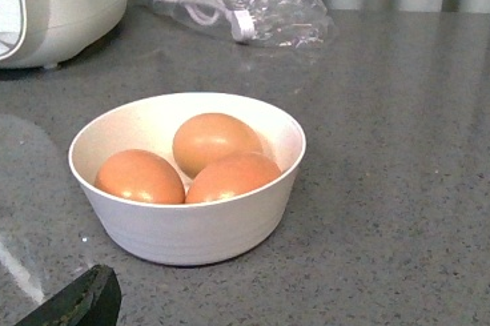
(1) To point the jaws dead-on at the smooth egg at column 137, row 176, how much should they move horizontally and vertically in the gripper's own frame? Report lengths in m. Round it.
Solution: left 0.08 m; down 0.06 m
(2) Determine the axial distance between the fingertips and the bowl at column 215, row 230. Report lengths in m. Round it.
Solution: approx. 0.11 m
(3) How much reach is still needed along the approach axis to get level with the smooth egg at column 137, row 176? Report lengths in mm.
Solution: approx. 141 mm
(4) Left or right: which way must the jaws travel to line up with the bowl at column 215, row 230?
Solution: left
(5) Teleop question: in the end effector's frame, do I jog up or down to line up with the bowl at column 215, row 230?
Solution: down
